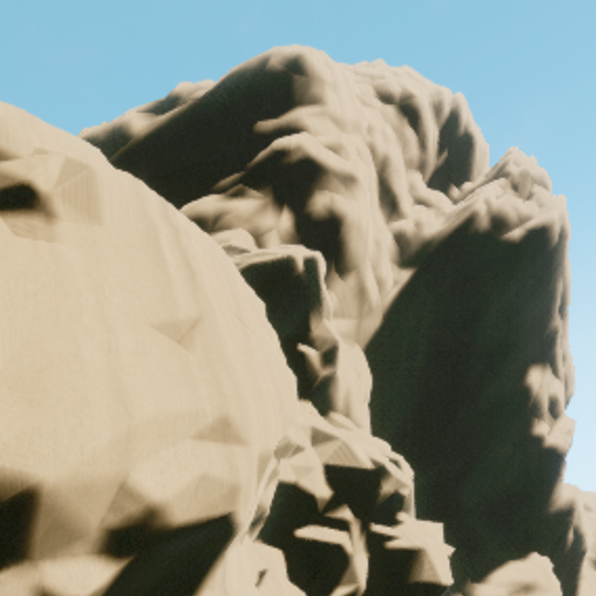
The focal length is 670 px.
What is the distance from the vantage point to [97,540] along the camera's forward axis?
6634mm

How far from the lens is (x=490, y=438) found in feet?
112

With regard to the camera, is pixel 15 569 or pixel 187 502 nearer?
pixel 15 569

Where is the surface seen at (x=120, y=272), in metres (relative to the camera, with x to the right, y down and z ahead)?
(-2.22, -0.32, 9.35)

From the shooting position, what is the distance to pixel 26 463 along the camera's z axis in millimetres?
6023

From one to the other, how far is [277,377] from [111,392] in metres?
3.54

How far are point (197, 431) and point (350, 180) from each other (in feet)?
67.5

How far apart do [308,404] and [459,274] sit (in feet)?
50.7

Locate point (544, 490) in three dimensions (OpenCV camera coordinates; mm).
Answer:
(14097, 10976, 36104)

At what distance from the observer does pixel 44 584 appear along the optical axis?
6163 mm

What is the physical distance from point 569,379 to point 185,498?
127ft

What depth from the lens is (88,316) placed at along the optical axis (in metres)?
8.44

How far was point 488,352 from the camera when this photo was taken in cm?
3374

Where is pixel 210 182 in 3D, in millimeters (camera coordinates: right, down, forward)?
(-3099, -4373, 26569)

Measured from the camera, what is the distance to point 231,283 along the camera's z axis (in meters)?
11.3

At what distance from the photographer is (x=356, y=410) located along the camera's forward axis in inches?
875

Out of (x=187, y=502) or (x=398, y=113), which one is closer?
(x=187, y=502)

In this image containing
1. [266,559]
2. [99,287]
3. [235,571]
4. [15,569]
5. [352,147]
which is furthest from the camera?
[352,147]

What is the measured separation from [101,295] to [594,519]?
46.4 meters

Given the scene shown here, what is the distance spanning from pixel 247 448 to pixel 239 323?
8.51 feet

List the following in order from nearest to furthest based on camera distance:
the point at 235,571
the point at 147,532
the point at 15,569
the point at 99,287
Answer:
the point at 15,569
the point at 147,532
the point at 99,287
the point at 235,571

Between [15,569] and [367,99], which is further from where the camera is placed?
[367,99]

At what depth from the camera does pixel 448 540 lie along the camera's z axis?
32160mm
